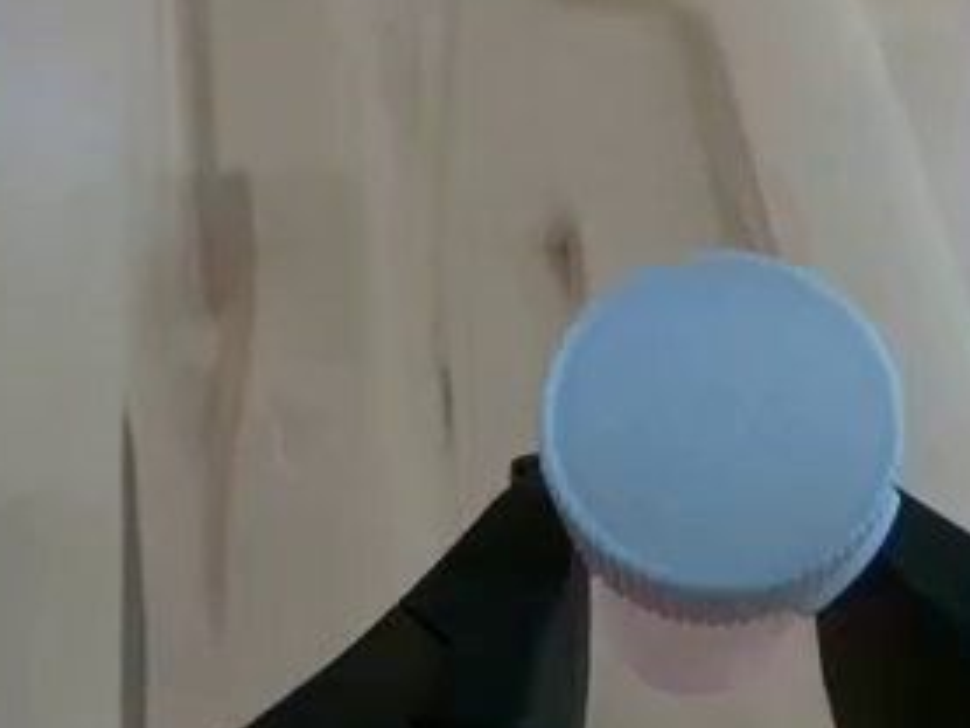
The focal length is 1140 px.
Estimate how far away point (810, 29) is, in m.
0.282
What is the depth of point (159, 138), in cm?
22.3
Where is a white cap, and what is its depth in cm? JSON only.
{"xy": [723, 435], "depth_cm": 7.9}
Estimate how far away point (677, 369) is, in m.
0.081
